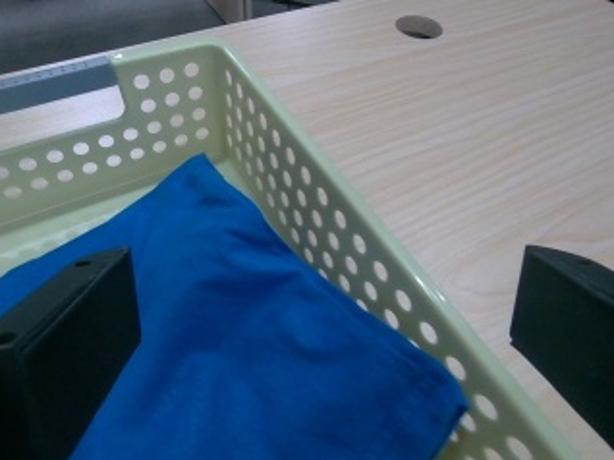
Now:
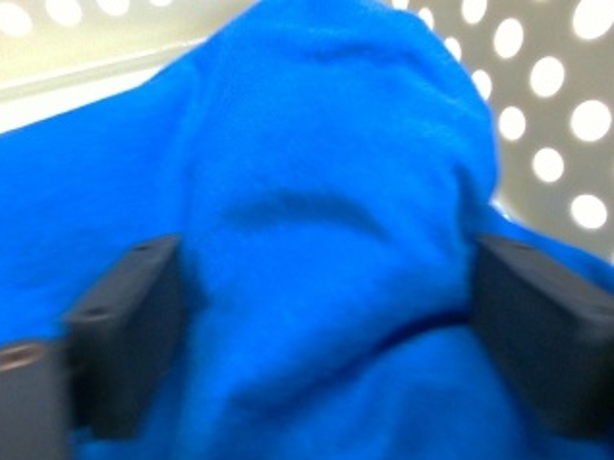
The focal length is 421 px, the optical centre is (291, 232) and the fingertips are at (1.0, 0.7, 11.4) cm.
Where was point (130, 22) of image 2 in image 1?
[98, 175]
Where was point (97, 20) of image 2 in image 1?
[80, 177]
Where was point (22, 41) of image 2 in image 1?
[43, 192]
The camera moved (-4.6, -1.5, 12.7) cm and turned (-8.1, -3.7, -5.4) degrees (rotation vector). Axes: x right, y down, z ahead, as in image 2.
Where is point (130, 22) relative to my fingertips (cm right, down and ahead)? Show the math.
Same point in image 1: (98, 175)
Lens distortion: small
Corrected for the turn = (98, 175) rotated by (8.1, 3.7, 5.4) degrees = (133, 98)
Shift in y = 98 - 22 = 76 px
Pixels from centre = 98 - 232 = -134 px
Depth = (focal length * move down - pixels from centre * move ahead) / shift = (421 * (-1.5) - (-134) * 12.7) / 76 = (-631.5 - (-1701.8)) / 76 = 1070.3 / 76 = 14.1 cm
Right of the camera = (x - centre x) * depth / focal length = (130 - 291) * 14.1 / 421 = -5.4 cm
Down from the camera = (y - centre y) * depth / focal length = (22 - 232) * 14.1 / 421 = -7.0 cm
Offset = (right, down, depth) - fingertips = (-5.4, -7.0, 14.1) - (1.0, 0.7, 11.4) = (-6.4, -7.7, 2.7) cm
Would closing now pinch that exact spot? no
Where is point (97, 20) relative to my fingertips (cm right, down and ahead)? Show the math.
Same point in image 1: (80, 177)
Lens distortion: small
Corrected for the turn = (80, 177) rotated by (8.1, 3.7, 5.4) degrees = (116, 99)
Shift in y = 99 - 20 = 79 px
Pixels from centre = 99 - 232 = -133 px
Depth = (focal length * move down - pixels from centre * move ahead) / shift = (421 * (-1.5) - (-133) * 12.7) / 79 = (-631.5 - (-1689.1)) / 79 = 1057.6 / 79 = 13.4 cm
Right of the camera = (x - centre x) * depth / focal length = (97 - 291) * 13.4 / 421 = -6.2 cm
Down from the camera = (y - centre y) * depth / focal length = (20 - 232) * 13.4 / 421 = -6.7 cm
Offset = (right, down, depth) - fingertips = (-6.2, -6.7, 13.4) - (1.0, 0.7, 11.4) = (-7.2, -7.4, 2.0) cm
Would closing now pinch that exact spot? no
